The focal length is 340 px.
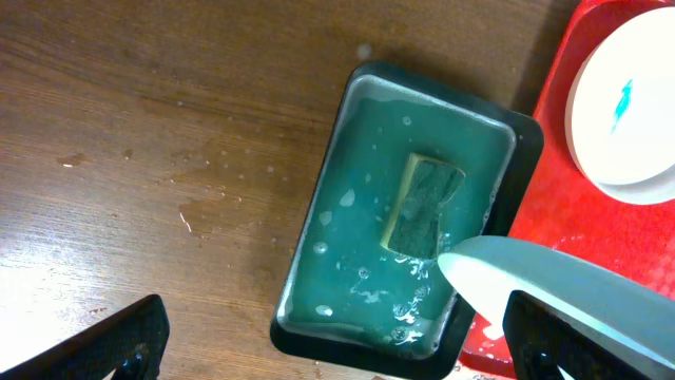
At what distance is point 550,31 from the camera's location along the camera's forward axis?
1.095ft

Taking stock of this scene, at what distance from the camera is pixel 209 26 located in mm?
297

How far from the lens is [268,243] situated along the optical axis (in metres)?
0.33

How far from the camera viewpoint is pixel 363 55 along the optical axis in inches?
12.45

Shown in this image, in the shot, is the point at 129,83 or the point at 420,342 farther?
the point at 420,342

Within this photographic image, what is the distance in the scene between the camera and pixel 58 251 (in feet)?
1.02

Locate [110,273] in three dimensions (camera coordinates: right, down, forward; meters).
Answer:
(-0.217, 0.079, 0.321)

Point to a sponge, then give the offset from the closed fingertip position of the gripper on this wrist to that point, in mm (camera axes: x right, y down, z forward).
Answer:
[423, 206], offset (80, -19, 231)

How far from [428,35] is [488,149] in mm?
123

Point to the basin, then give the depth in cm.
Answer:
(348,211), 33.1 cm

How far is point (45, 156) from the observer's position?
29.7 cm

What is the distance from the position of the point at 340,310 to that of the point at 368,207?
0.11m

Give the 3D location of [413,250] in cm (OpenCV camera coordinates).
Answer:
(7.1, 5.8, 33.0)

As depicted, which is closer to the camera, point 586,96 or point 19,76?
point 19,76

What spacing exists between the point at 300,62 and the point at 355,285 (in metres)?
0.22

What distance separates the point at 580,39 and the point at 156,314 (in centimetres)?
42.2

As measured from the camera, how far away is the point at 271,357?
0.35m

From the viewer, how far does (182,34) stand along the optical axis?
0.29 meters
